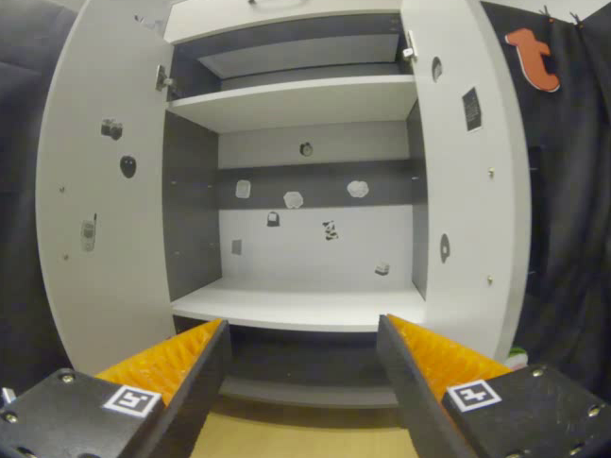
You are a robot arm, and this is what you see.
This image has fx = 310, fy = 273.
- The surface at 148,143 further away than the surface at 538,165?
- No
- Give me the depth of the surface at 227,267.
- 817 mm
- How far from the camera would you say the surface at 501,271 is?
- 202 mm
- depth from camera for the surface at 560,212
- 707 mm
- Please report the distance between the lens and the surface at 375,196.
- 721 mm
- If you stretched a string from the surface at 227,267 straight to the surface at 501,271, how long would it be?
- 722 mm
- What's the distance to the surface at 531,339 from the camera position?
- 764 mm
